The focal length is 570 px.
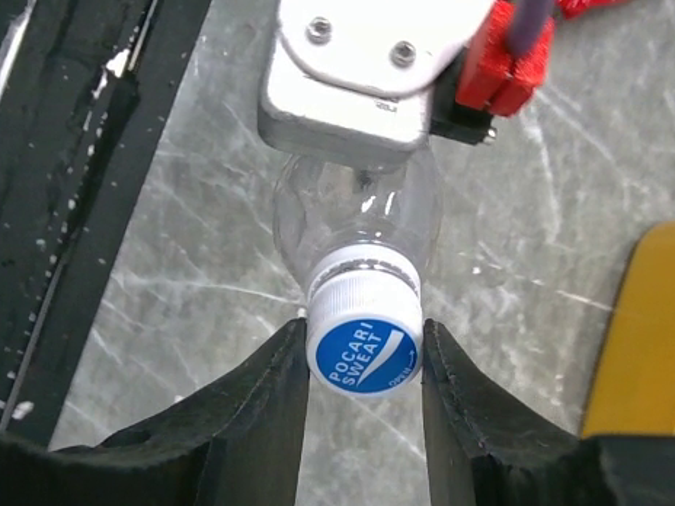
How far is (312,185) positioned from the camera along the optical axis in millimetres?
168

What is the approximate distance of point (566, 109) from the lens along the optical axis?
17.94 inches

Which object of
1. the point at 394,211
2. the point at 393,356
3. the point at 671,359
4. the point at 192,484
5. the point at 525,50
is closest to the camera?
the point at 192,484

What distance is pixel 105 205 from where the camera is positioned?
40.5 cm

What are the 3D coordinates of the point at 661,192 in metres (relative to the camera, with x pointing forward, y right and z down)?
(0.477, 0.283, -0.053)

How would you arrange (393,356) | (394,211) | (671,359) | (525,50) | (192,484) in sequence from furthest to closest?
(671,359) > (394,211) > (393,356) > (525,50) > (192,484)

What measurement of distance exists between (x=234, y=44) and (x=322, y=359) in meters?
0.329

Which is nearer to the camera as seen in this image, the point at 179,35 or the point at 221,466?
the point at 221,466

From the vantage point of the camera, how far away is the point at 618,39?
0.460 meters

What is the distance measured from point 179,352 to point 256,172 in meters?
0.140

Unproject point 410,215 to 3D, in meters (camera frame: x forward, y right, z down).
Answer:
(0.165, 0.021, -0.011)

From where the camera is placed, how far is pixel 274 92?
0.133 meters

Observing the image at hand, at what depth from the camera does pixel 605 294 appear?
18.66 inches

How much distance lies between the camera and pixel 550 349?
0.469m

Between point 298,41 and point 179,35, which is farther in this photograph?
point 179,35

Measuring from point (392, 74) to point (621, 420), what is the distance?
1.272ft

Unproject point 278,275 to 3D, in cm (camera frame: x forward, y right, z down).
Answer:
(42.5, -4.3, 1.7)

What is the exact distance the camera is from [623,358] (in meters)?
0.434

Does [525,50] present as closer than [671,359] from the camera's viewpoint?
Yes

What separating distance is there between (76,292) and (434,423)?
354mm

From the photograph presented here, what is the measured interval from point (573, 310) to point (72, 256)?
1.276 ft

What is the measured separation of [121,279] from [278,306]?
4.31 inches

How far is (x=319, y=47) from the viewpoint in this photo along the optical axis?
132 millimetres
